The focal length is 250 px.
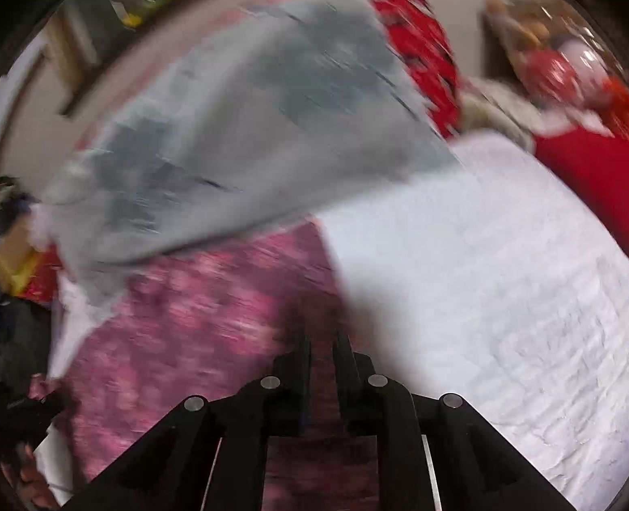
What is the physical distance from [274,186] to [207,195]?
73mm

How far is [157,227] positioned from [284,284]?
18.4 centimetres

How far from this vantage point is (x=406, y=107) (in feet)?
0.706

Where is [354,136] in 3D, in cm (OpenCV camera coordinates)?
(3.9, -11.6, 22.0)

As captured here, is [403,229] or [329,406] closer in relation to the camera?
[329,406]

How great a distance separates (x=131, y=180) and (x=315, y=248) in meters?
0.236

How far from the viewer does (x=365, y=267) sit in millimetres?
197

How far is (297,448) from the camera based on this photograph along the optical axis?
11.3cm

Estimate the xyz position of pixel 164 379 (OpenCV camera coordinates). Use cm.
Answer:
(-13.4, 10.9, 17.2)

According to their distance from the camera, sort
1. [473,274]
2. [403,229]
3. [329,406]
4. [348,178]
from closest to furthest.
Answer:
[329,406]
[473,274]
[403,229]
[348,178]

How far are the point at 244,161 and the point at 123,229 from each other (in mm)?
188

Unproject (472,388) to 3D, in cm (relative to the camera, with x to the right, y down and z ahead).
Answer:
(9.3, 7.7, 10.8)

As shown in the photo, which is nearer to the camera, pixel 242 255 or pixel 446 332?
pixel 446 332

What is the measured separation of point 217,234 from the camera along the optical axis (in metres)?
0.258

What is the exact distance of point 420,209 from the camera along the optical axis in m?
0.215

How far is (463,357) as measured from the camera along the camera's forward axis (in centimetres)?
12.3

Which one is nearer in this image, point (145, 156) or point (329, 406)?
point (329, 406)

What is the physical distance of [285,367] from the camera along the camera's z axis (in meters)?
0.090

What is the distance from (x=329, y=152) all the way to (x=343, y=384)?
0.678ft

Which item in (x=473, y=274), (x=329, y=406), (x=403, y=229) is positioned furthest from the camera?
(x=403, y=229)

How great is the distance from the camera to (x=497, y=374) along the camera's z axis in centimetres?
10.6

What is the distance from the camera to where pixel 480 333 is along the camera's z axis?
0.127 metres

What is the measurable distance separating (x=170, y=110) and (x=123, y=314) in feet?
0.844
